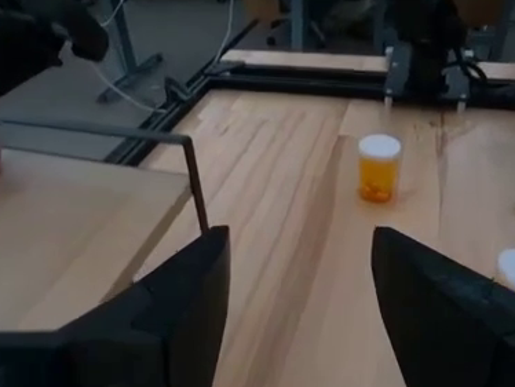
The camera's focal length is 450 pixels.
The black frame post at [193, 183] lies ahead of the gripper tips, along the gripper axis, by 20 centimeters.
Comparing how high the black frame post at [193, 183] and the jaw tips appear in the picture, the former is higher.
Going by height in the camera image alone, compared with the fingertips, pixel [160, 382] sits lower.
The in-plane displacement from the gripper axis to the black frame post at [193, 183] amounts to 6 centimeters left and 6 centimeters down.
